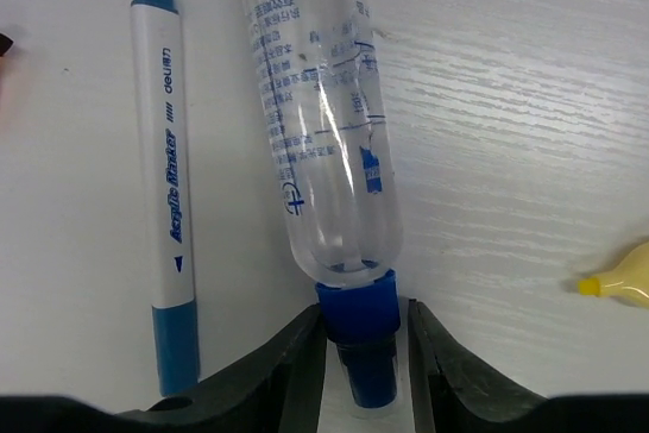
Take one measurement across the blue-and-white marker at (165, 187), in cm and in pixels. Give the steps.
Real size ≈ 1.2 cm
Opposite edges: (145, 189), (186, 187)
Size in pixels = √((186 − 145)² + (189 − 187)²) = 41 px
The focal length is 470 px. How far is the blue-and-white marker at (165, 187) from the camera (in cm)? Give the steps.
Depth = focal length × real size ÷ size in pixels = 470 × 1.2 ÷ 41 = 13.8 cm
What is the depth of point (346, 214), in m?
0.12
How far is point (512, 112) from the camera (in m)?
0.14
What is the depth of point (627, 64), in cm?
13.7
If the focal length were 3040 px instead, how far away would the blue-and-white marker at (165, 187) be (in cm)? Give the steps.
Depth = focal length × real size ÷ size in pixels = 3040 × 1.2 ÷ 41 = 89.0 cm
